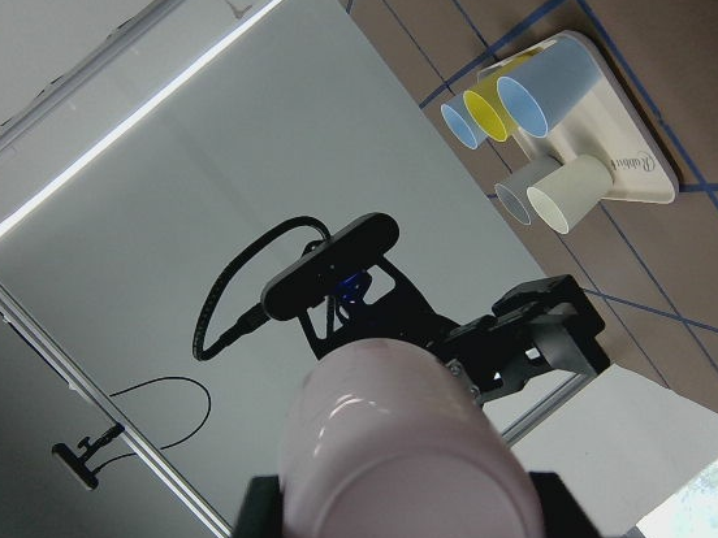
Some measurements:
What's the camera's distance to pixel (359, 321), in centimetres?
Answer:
approx. 32.5 centimetres
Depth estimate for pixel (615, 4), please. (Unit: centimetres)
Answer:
approx. 53.2 centimetres
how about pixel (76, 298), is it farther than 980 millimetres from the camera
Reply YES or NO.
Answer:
YES
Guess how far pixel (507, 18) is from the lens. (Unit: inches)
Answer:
approx. 27.9 inches
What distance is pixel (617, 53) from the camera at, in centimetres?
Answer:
approx. 57.8 centimetres
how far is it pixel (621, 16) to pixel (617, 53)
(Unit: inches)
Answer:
approx. 1.8 inches
